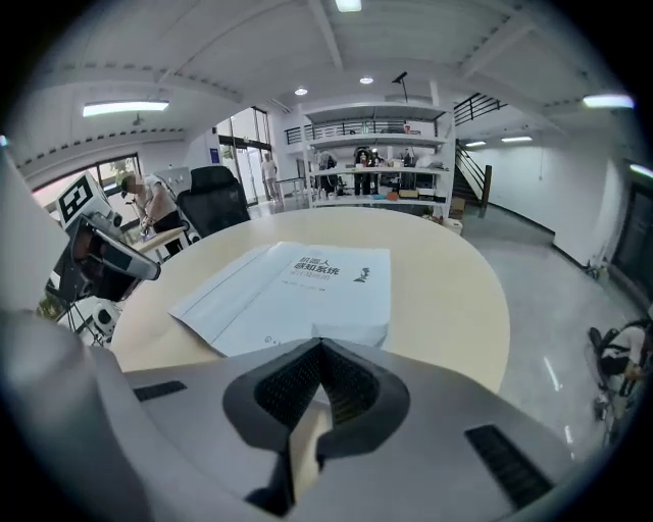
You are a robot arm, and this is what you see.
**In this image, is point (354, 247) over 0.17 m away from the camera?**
Yes

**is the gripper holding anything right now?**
nothing that i can see

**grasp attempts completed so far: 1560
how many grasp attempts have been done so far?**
1560 grasp attempts have been completed so far.

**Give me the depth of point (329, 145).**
The depth is 1.911 m.

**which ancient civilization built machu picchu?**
the inca built machu picchu in the 15th century.

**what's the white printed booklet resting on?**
it's lying on the round, light-colored table.

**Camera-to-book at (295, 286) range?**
0.226 m.

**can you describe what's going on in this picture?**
it's a fisheye view of a bright indoor workspace with a round, light-colored table in front. There are shelves full of stuff at the back, a staircase to the right of them, and a few people around the room. Some equipment and a black office chair are off to the left.

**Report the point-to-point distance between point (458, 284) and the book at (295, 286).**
Roughly 0.253 m.

